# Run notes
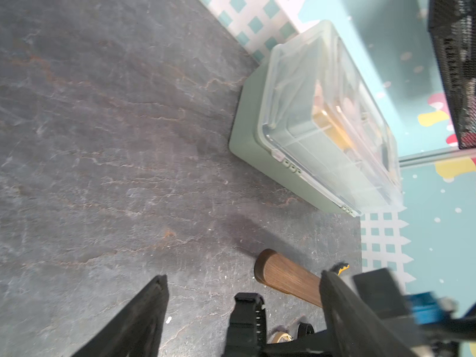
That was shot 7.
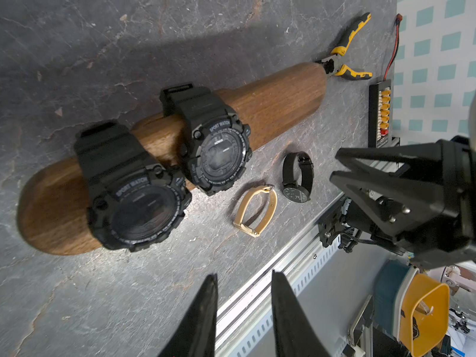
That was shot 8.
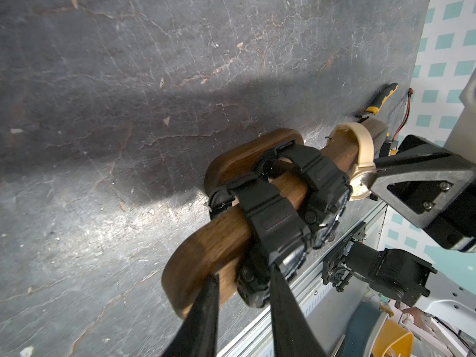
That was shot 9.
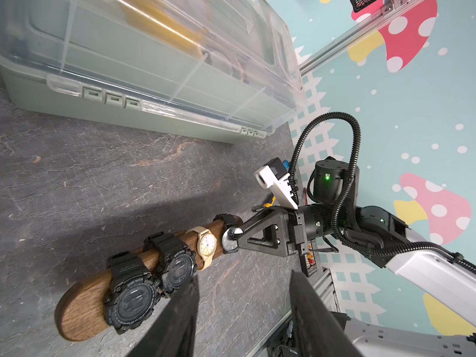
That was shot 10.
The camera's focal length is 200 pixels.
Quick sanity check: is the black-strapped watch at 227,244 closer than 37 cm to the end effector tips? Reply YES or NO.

YES

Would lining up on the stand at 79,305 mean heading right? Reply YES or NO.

NO

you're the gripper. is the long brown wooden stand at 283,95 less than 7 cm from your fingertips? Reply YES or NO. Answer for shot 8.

NO

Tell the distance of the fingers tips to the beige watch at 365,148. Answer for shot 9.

15.1 cm

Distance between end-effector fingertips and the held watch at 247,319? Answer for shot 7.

14.0 cm

